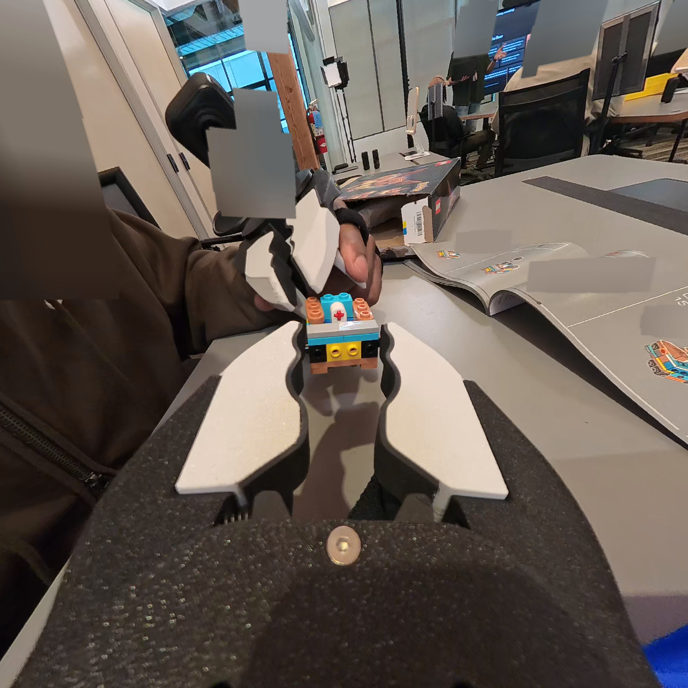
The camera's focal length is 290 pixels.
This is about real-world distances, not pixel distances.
| dist the spot at (398, 459) to the spot at (467, 450) | 18 mm |
| farther from camera (the spot at (665, 135) vs the spot at (398, 459)) | the spot at (665, 135) |
| deeper of the spot at (11, 316) and the spot at (133, 349) | the spot at (133, 349) |
| nearer of the spot at (467, 450) and the spot at (439, 45) | the spot at (467, 450) |
| the spot at (449, 137) / the spot at (133, 349) distance | 4295 mm |
| depth reading for the spot at (449, 137) | 3468 mm |
